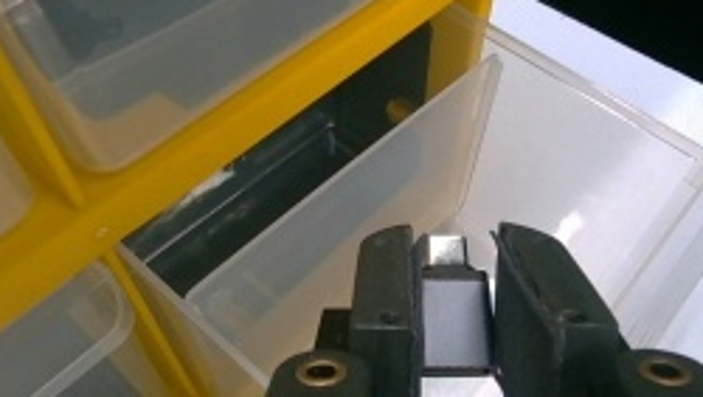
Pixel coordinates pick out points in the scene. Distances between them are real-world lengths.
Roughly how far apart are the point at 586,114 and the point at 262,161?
0.126 m

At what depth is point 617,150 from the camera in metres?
0.167

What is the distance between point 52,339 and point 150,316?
0.028 metres

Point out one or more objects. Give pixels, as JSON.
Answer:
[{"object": "pulled-out clear drawer", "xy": [583, 229]}]

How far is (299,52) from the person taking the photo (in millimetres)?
146

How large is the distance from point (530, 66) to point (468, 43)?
21mm

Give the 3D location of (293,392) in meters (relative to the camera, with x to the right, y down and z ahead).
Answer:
(-0.006, 0.021, 0.067)

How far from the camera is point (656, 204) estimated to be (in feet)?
0.547

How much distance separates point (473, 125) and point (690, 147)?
2.60 inches

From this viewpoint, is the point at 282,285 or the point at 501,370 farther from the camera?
the point at 282,285

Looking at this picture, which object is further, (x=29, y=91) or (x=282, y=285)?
(x=282, y=285)

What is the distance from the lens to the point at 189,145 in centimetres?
12.9

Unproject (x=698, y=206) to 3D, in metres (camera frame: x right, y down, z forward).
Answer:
(0.083, 0.002, 0.140)

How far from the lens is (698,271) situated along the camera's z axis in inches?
9.41

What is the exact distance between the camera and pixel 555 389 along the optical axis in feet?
0.234

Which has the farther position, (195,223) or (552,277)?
(195,223)

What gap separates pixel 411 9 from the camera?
0.545 feet

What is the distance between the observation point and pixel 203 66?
129 millimetres
